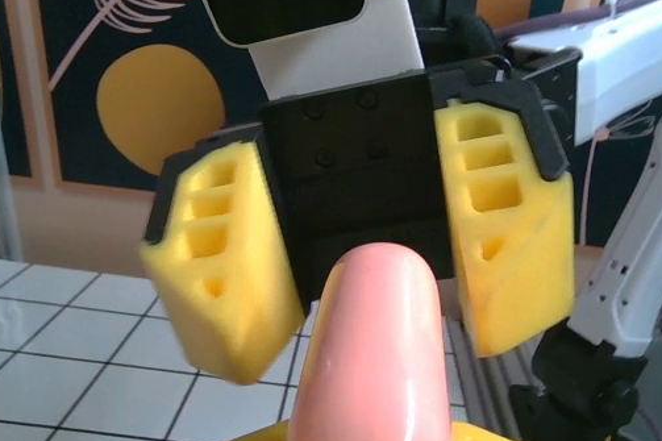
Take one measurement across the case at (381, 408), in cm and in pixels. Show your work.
True size: about 2.0 cm
Edge pixels: (294, 408), (449, 408)
Apparent size = 449 - 294 = 155 px
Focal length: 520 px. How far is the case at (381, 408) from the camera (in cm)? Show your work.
Distance from the camera = focal length * true size / apparent size = 520 * 2.0 / 155 = 6.7 cm
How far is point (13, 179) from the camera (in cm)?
75.9
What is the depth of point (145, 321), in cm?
64.9
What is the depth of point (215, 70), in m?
0.69
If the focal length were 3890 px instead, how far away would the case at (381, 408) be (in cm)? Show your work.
Distance from the camera = focal length * true size / apparent size = 3890 * 2.0 / 155 = 50.2 cm
